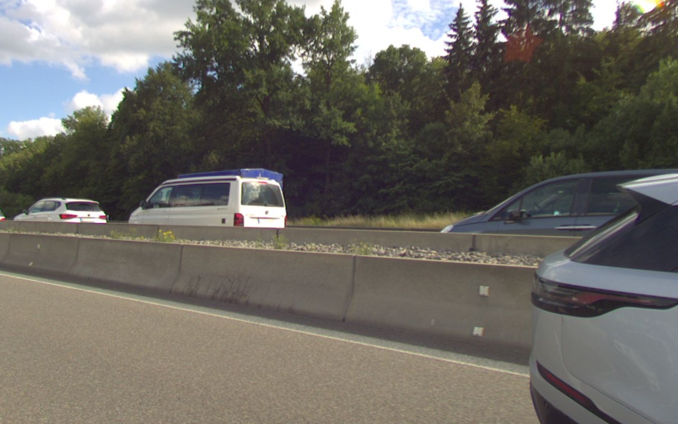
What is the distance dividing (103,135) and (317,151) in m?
37.8

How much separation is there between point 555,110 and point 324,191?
2240 inches

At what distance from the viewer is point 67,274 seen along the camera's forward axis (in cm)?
1070

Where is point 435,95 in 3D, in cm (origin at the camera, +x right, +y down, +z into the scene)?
(1117, -1333, 6472)

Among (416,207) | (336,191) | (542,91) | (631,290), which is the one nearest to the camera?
(631,290)

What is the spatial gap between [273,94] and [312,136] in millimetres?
7601

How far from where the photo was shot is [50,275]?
1114 centimetres

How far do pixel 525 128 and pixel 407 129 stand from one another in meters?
10.9

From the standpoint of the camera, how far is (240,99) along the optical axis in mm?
52332

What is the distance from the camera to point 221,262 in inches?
327

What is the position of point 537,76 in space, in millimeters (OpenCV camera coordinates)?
(19678, -13162, 56095)

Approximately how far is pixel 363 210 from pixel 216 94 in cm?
1734

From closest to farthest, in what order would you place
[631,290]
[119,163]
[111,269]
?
1. [631,290]
2. [111,269]
3. [119,163]

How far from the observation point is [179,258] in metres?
8.90

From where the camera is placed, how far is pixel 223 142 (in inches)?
2224

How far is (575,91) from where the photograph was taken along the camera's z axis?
53432 mm

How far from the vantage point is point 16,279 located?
34.9 ft

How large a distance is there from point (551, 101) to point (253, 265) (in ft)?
178

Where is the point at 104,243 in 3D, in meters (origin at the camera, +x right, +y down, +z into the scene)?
(-4.64, 0.62, 10.31)

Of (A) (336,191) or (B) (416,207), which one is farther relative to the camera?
(B) (416,207)

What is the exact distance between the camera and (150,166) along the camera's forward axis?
6908 cm

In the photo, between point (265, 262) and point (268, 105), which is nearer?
point (265, 262)

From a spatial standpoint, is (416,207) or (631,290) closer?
(631,290)
